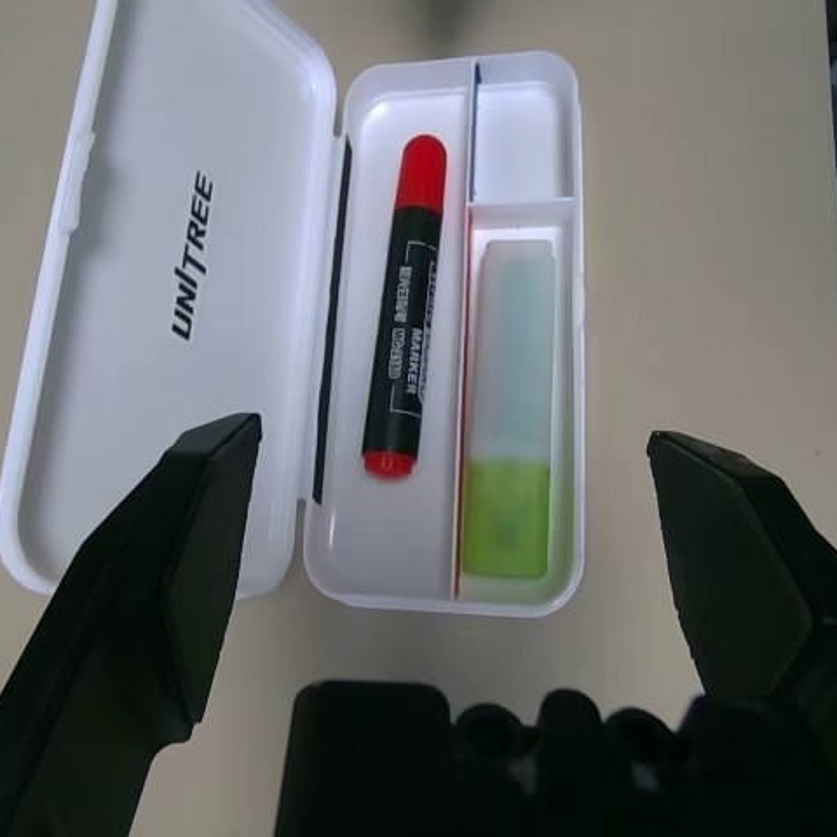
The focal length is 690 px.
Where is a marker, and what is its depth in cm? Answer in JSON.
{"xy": [394, 417], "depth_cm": 22.0}
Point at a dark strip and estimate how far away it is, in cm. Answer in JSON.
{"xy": [344, 190], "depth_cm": 25.8}
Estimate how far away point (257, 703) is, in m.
0.220
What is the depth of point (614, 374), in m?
0.224
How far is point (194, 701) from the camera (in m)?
0.090
